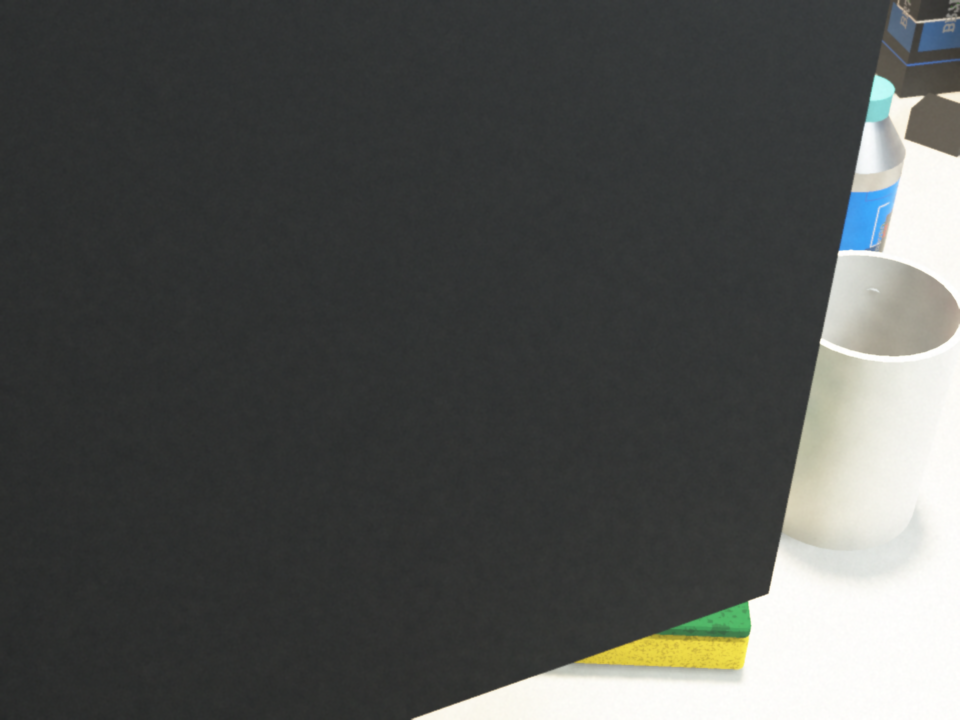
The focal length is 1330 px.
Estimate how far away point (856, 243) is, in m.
0.734
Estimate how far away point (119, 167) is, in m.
0.280
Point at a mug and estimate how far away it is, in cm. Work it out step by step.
Position in the image: (873, 402)
Opposite edges: (848, 550), (907, 260)
Apparent size = √((907 − 848)² + (550 − 260)²) = 296 px
Actual size ≈ 13.3 cm
Distance = focal length × actual size / apparent size = 1330 × 13.3 / 296 = 59.8 cm
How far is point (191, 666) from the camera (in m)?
0.382
